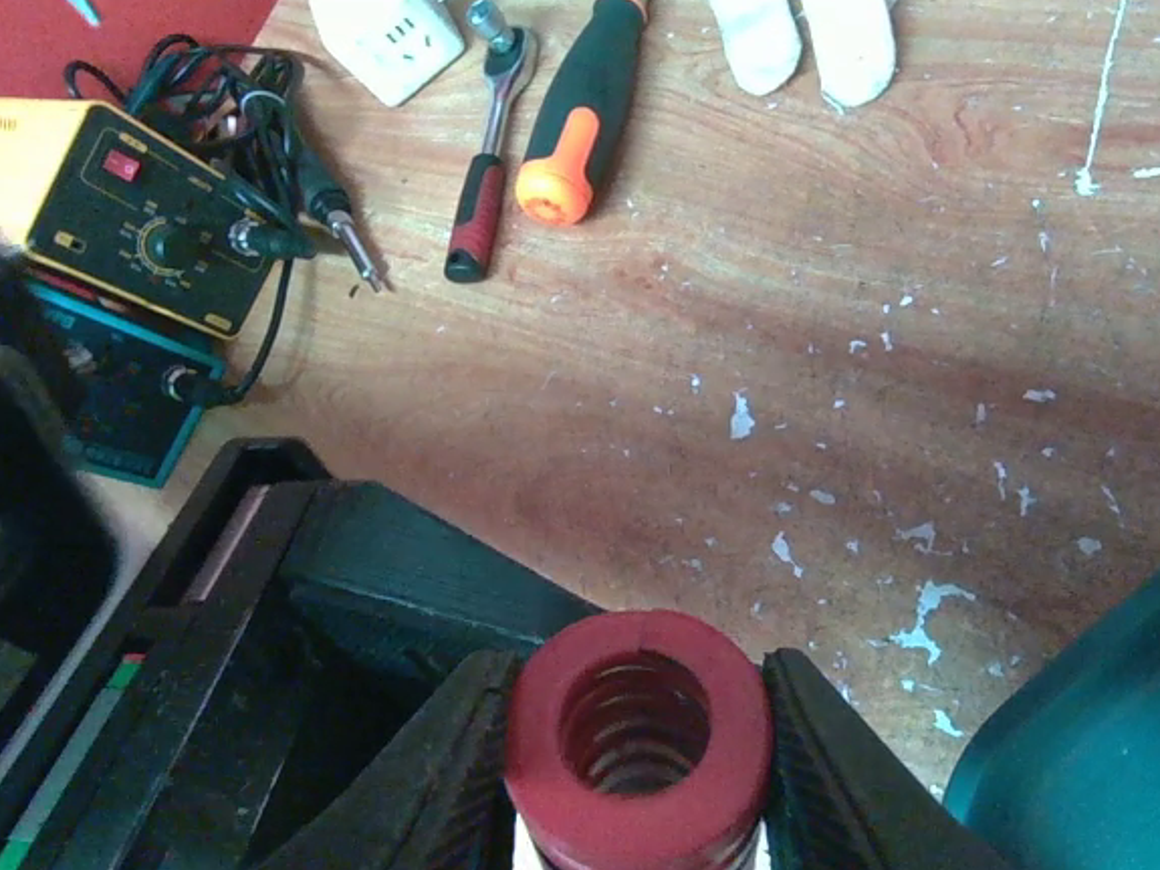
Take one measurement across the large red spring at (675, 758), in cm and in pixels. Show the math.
Real size ≈ 2.7 cm
Edges: (507, 758), (769, 758)
Size in the image = 769 − 507 = 262 px
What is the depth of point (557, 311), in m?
0.35
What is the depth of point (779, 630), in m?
0.26
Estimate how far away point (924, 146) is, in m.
0.30
